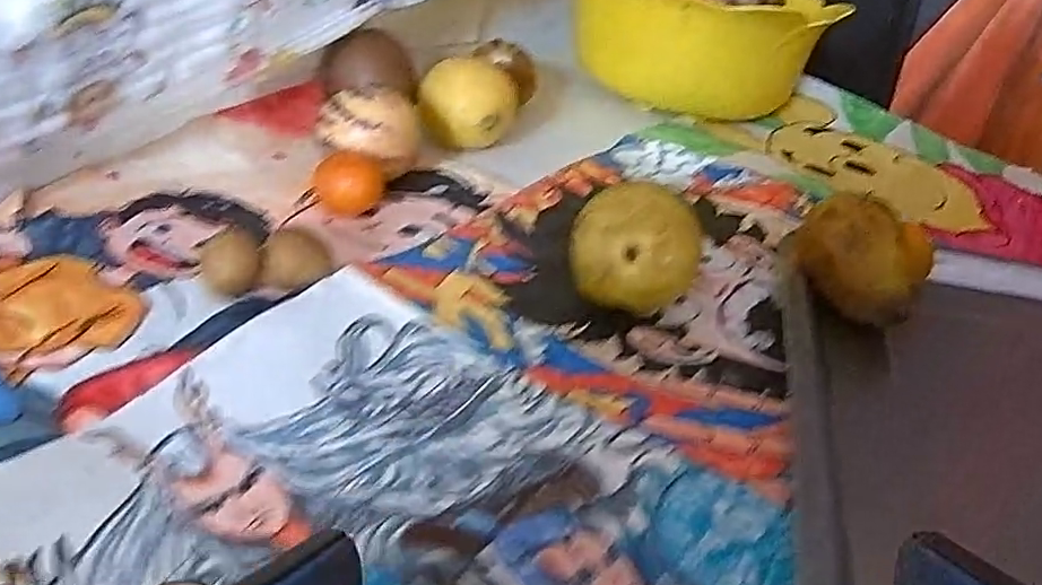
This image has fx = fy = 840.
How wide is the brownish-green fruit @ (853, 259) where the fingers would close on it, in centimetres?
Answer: 6.3cm
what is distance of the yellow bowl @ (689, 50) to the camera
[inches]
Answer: 20.6in
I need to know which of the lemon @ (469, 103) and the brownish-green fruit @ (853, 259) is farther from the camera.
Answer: The lemon
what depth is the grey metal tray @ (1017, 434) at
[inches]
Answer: 12.6in
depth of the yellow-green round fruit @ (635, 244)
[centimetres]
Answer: 31.8cm
